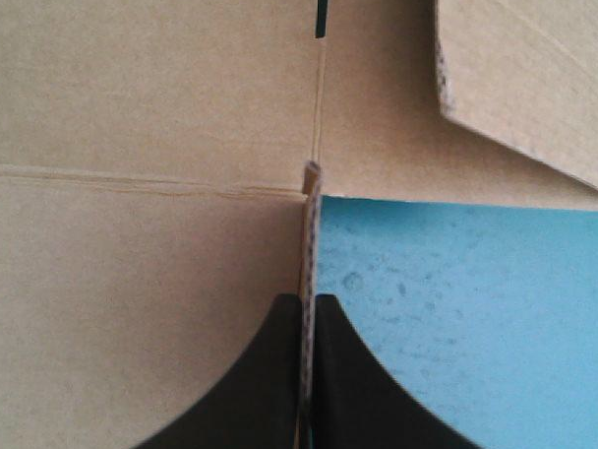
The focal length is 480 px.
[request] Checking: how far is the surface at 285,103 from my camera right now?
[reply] That's 8.2 inches.
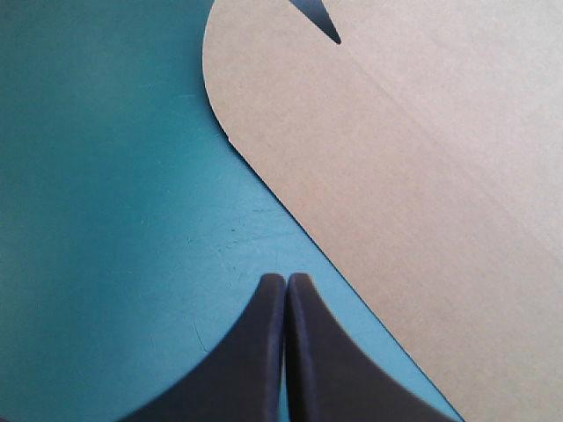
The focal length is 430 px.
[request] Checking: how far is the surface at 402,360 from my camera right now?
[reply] That's 10.1 inches.
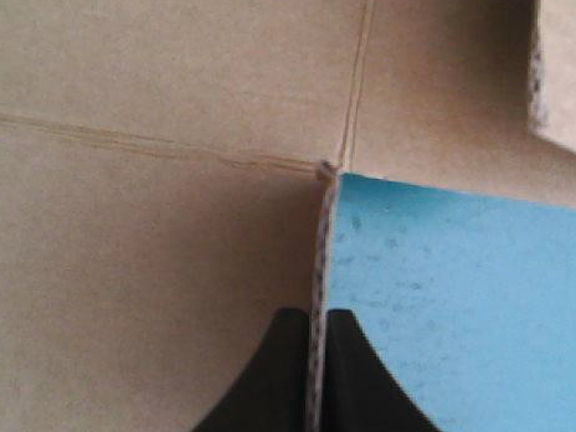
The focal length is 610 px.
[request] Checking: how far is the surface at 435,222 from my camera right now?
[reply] That's 9.1 inches.
